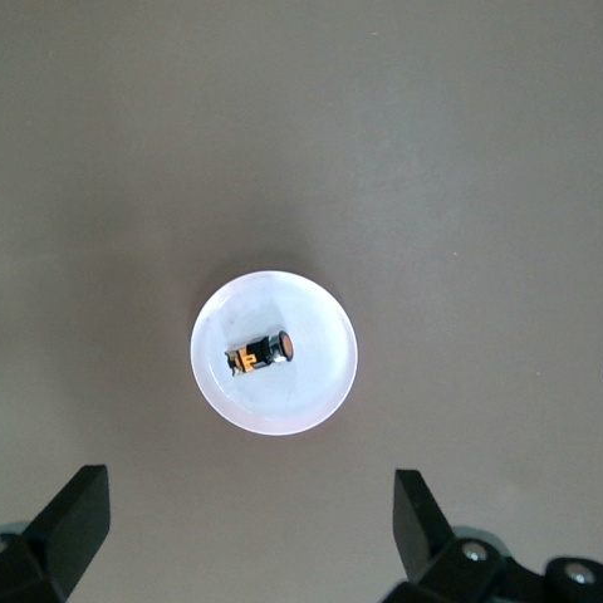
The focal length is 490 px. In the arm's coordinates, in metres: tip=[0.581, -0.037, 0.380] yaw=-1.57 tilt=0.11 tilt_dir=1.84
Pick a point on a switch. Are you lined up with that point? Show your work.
Switch: at (263, 354)
Spot straight below the gripper: (311, 308)
Gap right in the image ≈ -0.049 m
Gap up in the image ≈ -0.044 m
Image right, in the arm's axes = (cos(yaw), sin(yaw)) = (cos(-1.57), sin(-1.57)) = (0.001, -1.000)
Image up, in the arm's axes = (-sin(yaw), cos(yaw)) = (1.000, 0.001)
Move = gap right · image right + gap up · image up = -0.049 · (0.001, -1.000) + (-0.044) · (1.000, 0.001) = (-0.044, 0.049) m
Goal = tip + move = (0.581, -0.037) + (-0.044, 0.049) = (0.537, 0.012) m
Length of the move = √((-0.044)² + 0.049²) = 0.066 m
Lined up (within 0.02 m)? 0.066 ≥ 0.02, so no
